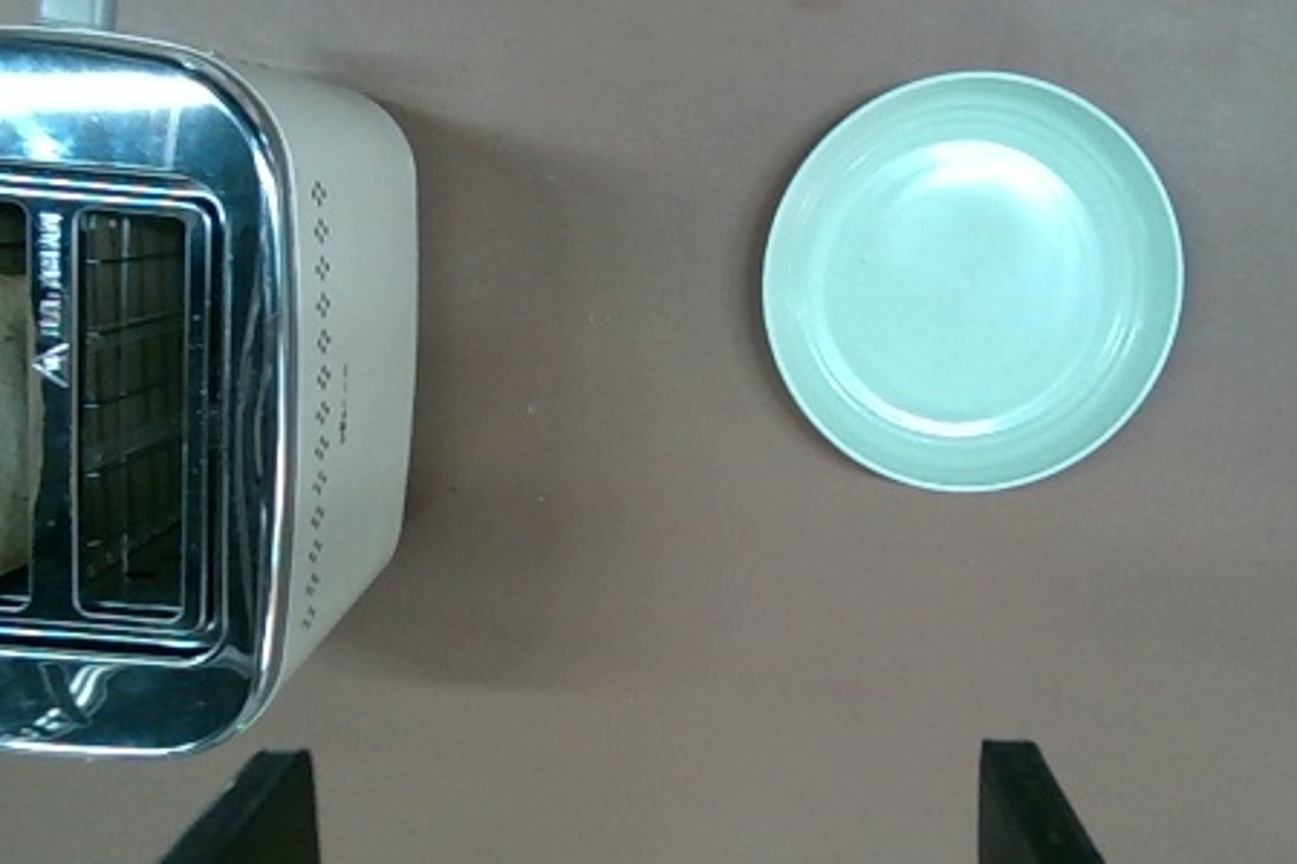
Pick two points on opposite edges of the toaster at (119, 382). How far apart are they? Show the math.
Real size ≈ 24.4 cm
Edge pixels: (119, 36), (119, 752)
Size in the image = 752 − 36 = 716 px
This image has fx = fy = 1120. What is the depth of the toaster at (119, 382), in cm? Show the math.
Depth = focal length × real size ÷ size in the image = 1120 × 24.4 ÷ 716 = 38.2 cm
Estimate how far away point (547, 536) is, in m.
0.566
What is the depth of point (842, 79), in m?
0.535
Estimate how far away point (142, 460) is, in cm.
41.1
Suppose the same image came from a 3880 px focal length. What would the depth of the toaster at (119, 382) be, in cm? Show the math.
Depth = focal length × real size ÷ size in the image = 3880 × 24.4 ÷ 716 = 132.2 cm
